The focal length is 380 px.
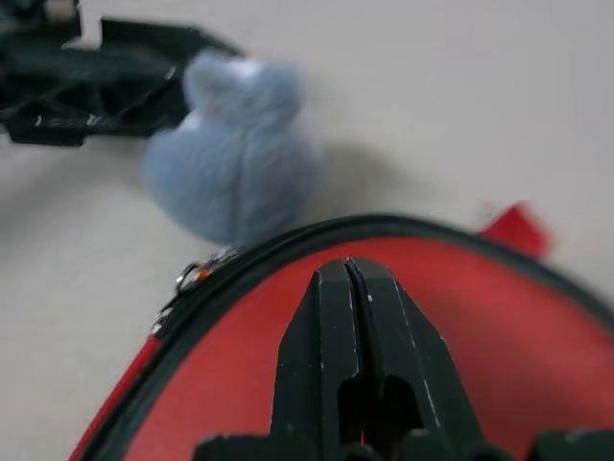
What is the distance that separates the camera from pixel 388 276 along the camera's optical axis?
0.082 meters

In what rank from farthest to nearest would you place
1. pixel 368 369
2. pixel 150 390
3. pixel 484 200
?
pixel 484 200
pixel 150 390
pixel 368 369

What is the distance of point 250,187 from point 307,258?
0.104ft

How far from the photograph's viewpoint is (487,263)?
0.128 meters

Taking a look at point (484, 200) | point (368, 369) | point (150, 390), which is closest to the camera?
point (368, 369)

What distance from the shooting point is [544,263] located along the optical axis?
131mm

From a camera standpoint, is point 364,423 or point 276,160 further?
point 276,160

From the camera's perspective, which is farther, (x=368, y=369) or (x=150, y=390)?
(x=150, y=390)

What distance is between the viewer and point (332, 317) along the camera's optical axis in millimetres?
71

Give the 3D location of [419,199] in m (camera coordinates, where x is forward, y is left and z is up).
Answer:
(0.173, -0.054, 0.014)

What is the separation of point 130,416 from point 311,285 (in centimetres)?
7.0

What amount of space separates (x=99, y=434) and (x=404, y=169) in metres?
0.161

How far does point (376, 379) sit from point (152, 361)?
78 mm

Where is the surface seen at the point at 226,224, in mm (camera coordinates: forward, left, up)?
(134, 27, 2)

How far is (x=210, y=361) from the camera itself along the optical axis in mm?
115

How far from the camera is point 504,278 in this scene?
0.125 meters

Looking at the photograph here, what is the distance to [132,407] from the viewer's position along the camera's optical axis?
108mm

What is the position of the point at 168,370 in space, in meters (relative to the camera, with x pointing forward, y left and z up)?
(0.113, 0.040, -0.042)

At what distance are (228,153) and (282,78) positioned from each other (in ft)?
0.098

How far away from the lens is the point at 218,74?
11.9cm

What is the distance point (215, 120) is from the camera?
124 millimetres

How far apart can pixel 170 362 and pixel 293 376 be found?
0.067 metres

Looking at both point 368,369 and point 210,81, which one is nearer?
point 368,369
